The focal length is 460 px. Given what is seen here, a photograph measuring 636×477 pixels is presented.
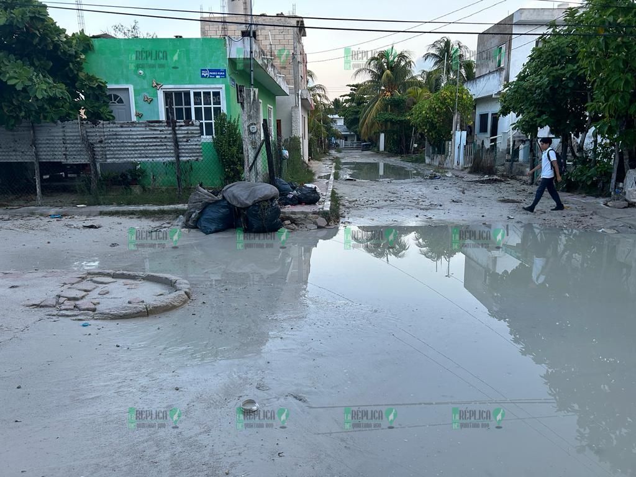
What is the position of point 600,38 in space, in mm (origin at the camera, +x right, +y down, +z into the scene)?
(5562, -3926, 9086)

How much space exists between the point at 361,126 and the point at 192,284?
1393 inches

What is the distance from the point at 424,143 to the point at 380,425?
34984mm

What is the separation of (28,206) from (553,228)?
1158cm

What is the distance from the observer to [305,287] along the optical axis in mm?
5832

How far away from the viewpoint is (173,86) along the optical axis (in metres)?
12.2

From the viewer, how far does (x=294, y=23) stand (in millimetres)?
22422

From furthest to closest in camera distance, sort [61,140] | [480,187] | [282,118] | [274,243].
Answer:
1. [282,118]
2. [480,187]
3. [61,140]
4. [274,243]

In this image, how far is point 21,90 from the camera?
1011 cm

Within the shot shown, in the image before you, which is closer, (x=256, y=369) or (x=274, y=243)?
(x=256, y=369)

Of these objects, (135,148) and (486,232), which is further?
(135,148)

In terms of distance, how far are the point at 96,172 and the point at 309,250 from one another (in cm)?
638

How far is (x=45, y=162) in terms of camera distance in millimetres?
11945

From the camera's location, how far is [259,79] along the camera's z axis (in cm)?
1516

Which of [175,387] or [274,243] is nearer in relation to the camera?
[175,387]

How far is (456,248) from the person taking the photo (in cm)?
786

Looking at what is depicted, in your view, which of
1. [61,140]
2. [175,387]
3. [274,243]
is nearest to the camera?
[175,387]

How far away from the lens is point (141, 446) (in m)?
2.79

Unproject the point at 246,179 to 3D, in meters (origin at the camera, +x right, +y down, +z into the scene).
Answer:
(-1.54, -1.26, 9.91)

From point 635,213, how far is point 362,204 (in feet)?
20.0

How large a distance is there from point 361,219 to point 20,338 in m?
7.22

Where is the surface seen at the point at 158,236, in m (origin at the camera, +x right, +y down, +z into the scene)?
(-2.95, -0.04, 8.53)

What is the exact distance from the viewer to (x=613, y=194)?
37.2 ft
